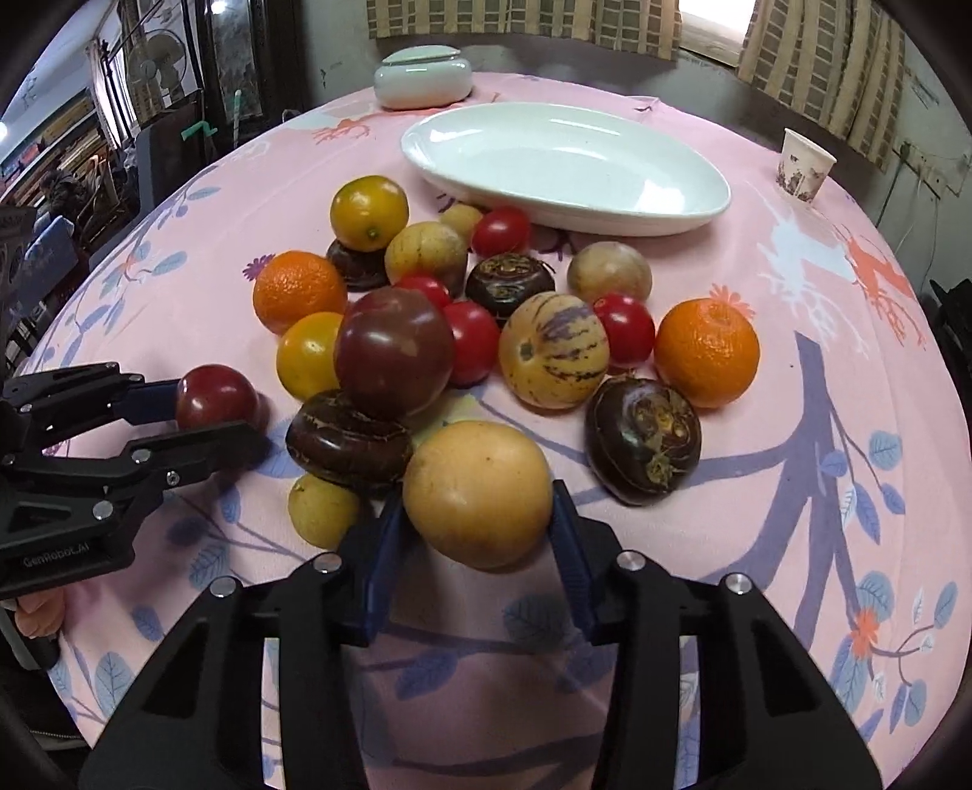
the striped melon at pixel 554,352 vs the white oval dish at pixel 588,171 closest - the striped melon
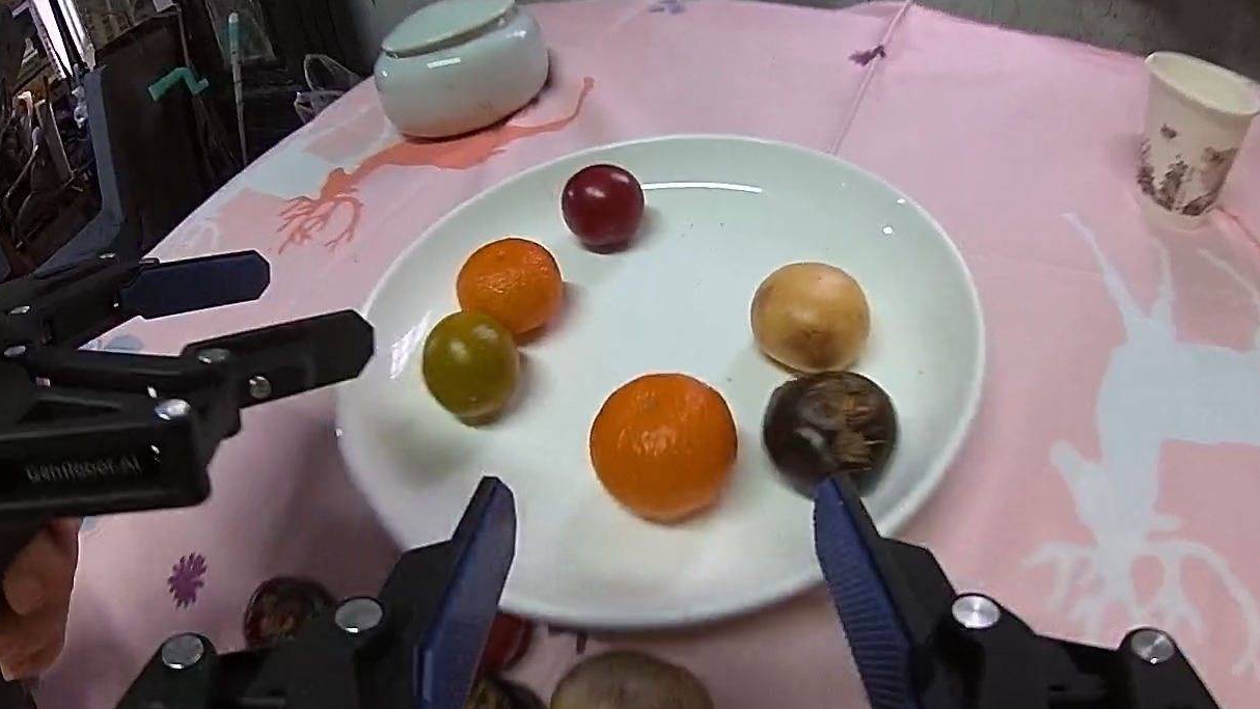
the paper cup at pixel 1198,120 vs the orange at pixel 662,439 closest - the orange
